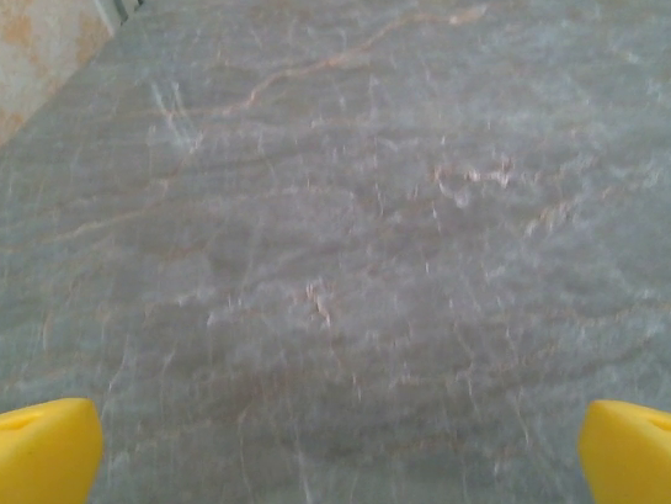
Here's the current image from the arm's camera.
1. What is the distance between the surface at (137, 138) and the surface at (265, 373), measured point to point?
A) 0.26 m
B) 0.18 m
B) 0.18 m
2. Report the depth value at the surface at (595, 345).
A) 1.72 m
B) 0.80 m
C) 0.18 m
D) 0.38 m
C) 0.18 m
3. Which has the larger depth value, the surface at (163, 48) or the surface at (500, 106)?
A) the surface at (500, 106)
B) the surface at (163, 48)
B) the surface at (163, 48)
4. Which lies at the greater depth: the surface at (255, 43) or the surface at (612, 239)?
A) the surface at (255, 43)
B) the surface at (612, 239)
A) the surface at (255, 43)
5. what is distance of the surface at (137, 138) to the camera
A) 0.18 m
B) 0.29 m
B) 0.29 m
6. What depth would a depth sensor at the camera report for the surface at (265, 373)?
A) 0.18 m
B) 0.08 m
A) 0.18 m
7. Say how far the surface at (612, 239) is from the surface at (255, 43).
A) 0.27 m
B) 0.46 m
A) 0.27 m
